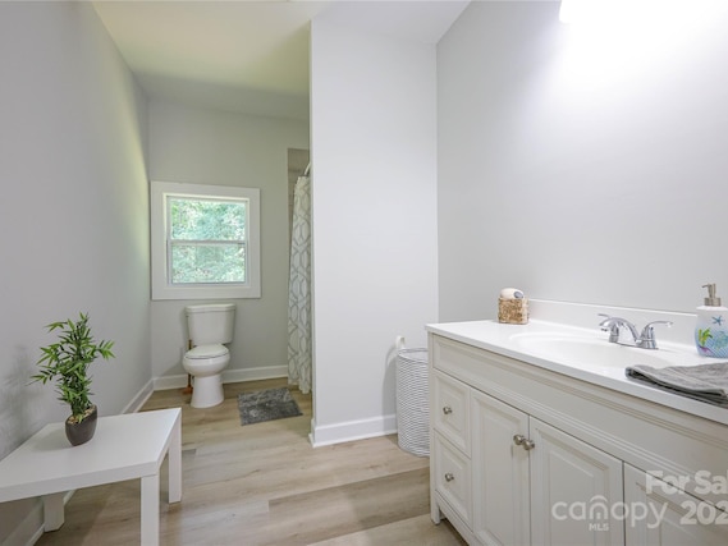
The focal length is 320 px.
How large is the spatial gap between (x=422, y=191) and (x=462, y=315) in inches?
34.6

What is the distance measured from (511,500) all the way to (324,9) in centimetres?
256

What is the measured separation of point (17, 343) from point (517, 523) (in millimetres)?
1801

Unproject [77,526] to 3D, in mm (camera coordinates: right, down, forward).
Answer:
(-1197, 1060, 1374)

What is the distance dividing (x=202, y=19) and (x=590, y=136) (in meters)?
2.27

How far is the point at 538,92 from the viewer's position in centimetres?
147

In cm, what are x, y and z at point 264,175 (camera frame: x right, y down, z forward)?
(-100, -98, 329)

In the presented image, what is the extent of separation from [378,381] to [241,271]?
74.8 inches

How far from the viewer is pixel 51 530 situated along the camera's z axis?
134cm

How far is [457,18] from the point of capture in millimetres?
2007

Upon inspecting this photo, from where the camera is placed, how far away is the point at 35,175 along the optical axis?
1.34 meters

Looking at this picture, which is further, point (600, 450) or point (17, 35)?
point (17, 35)

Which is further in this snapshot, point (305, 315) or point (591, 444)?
point (305, 315)

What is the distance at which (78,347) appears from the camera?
48.5 inches

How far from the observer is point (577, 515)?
2.54 ft

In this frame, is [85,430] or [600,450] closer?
[600,450]

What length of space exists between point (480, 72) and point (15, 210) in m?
2.24

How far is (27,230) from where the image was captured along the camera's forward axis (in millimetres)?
1286

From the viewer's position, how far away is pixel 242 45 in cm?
225

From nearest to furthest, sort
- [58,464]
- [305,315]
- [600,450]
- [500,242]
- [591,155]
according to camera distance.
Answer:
[600,450] < [58,464] < [591,155] < [500,242] < [305,315]

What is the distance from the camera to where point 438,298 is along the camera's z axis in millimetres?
2258

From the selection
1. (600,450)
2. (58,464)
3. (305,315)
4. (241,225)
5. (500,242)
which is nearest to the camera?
(600,450)

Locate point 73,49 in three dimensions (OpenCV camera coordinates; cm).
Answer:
(-148, -114, 168)
